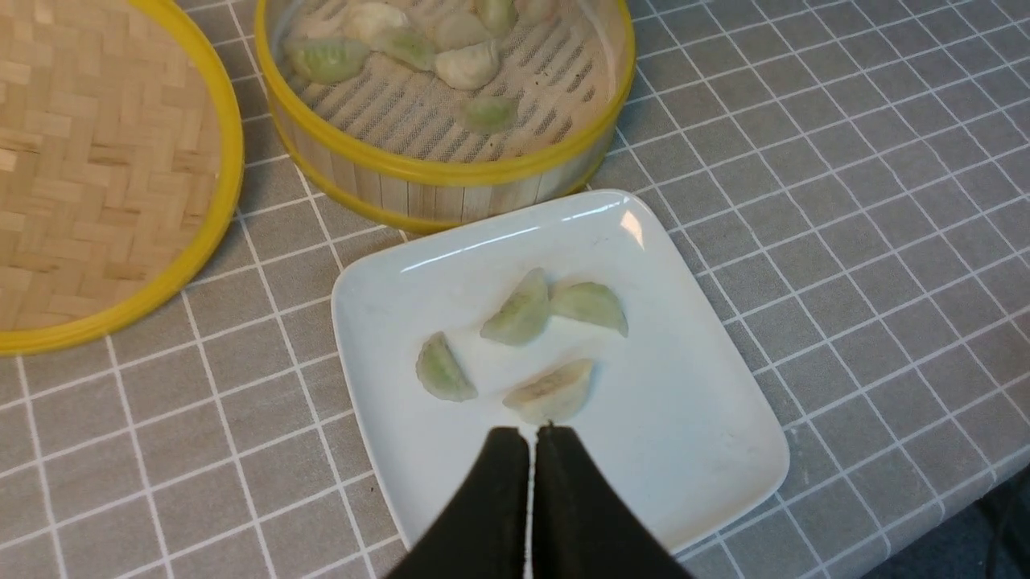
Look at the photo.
<question>What would you say the width of the pale green dumpling at column 584, row 302 is? Report lengths in metres. A rough figure will do.</question>
<answer>0.03</answer>
<question>Can you estimate how far the pale green dumpling at column 584, row 302 is from the plate at column 677, row 427? Report lengths in metres. A rough figure will do.</question>
<answer>0.10</answer>
<question>So how far away from us is the plate at column 677, row 427 in this picture? Report lengths in metres. A rough figure will do.</question>
<answer>0.45</answer>
<question>How long is the pale green dumpling at column 584, row 302 from one end to the other? Report lengths in metres. A rough figure will do.</question>
<answer>0.05</answer>
